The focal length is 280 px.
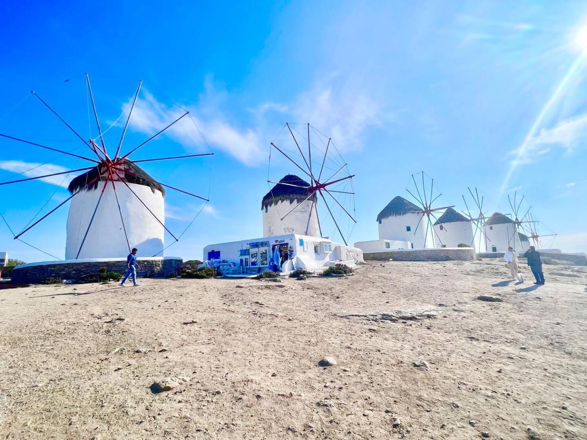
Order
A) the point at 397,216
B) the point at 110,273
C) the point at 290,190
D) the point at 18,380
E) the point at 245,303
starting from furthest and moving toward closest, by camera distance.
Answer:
the point at 397,216, the point at 290,190, the point at 110,273, the point at 245,303, the point at 18,380

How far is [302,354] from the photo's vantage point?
4984 mm

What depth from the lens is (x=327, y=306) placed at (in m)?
8.98

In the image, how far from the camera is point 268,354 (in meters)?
4.98

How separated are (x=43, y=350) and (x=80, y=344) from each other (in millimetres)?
512

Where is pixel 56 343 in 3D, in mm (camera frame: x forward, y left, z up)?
(5109, 4381, -2286)

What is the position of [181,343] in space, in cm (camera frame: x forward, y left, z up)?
(536, 218, -239)

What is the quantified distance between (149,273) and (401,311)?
15944mm

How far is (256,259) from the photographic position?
779 inches

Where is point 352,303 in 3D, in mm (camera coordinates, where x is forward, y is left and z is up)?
(9367, -1996, -2825)

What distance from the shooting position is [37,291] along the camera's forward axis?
11352mm

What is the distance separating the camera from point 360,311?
26.8 feet

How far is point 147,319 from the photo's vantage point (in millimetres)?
6781

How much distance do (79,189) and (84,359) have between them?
21865 millimetres

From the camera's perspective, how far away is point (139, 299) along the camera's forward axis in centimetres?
920

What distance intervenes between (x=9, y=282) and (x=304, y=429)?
20642 mm

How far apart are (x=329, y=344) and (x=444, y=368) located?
78.2 inches

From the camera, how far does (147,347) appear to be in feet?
16.6

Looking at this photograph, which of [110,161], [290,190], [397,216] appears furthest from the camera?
[397,216]

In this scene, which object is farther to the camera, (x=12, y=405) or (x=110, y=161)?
(x=110, y=161)

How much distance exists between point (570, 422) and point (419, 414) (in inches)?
66.3

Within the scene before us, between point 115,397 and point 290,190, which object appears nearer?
point 115,397
